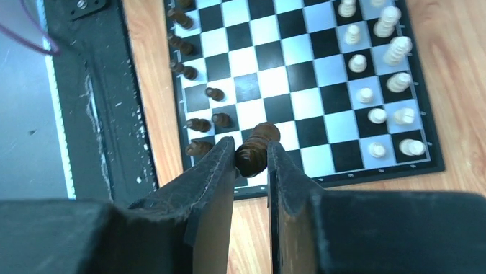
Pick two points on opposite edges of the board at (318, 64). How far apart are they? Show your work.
Actual span ≈ 27.9 cm
Opposite edges: (175, 85), (416, 50)
Apparent span = √((416 - 175)² + (85 - 50)²) = 244 px
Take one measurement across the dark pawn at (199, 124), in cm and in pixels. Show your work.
Actual span ≈ 2.9 cm
Opposite edges: (186, 123), (210, 126)
Apparent span = √((210 - 186)² + (126 - 123)²) = 24 px
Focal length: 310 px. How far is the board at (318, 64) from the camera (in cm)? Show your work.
Depth = focal length · actual span / apparent span = 310 · 27.9 / 244 = 35.4 cm
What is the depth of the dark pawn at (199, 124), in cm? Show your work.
Depth = focal length · actual span / apparent span = 310 · 2.9 / 24 = 37.5 cm
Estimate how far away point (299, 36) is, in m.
0.354
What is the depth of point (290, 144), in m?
0.344
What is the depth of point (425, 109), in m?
0.319
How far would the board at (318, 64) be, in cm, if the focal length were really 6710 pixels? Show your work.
Depth = focal length · actual span / apparent span = 6710 · 27.9 / 244 = 767.2 cm
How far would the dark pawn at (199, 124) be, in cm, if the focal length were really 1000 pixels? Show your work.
Depth = focal length · actual span / apparent span = 1000 · 2.9 / 24 = 120.8 cm
